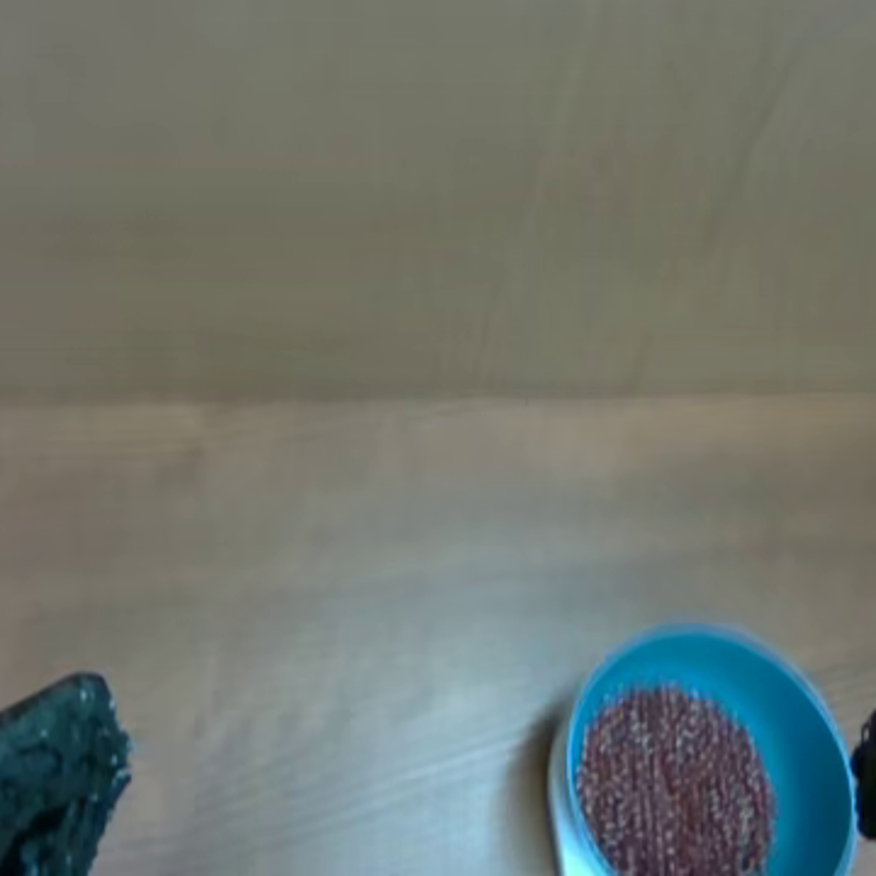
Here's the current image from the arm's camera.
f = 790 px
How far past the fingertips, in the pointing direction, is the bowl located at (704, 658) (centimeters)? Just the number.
32.3

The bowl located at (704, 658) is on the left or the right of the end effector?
right

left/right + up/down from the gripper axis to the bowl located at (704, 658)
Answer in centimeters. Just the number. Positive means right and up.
12.6, -27.6

